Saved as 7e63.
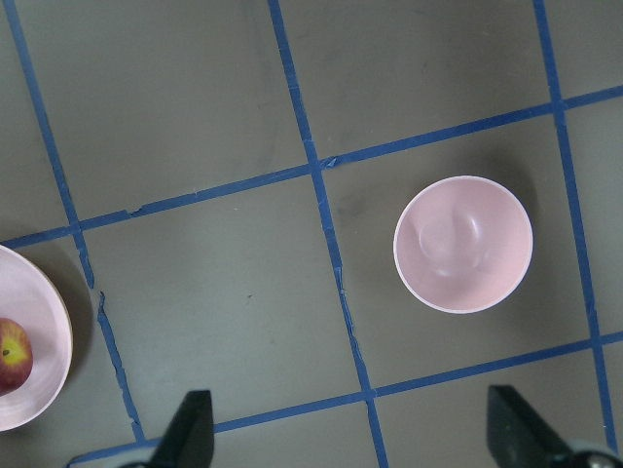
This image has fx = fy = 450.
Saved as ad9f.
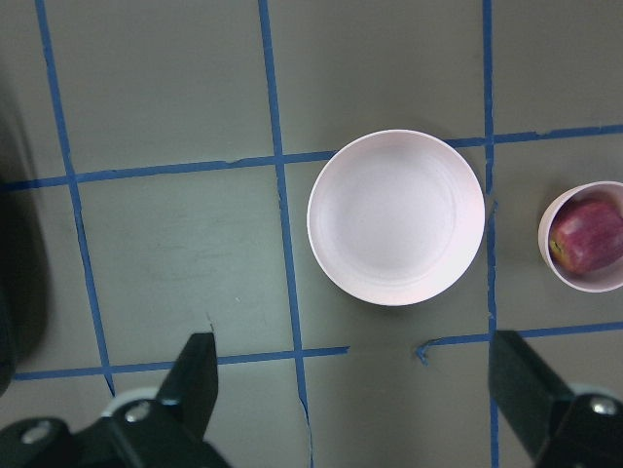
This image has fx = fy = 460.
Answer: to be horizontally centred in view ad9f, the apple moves left.
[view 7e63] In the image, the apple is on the left.
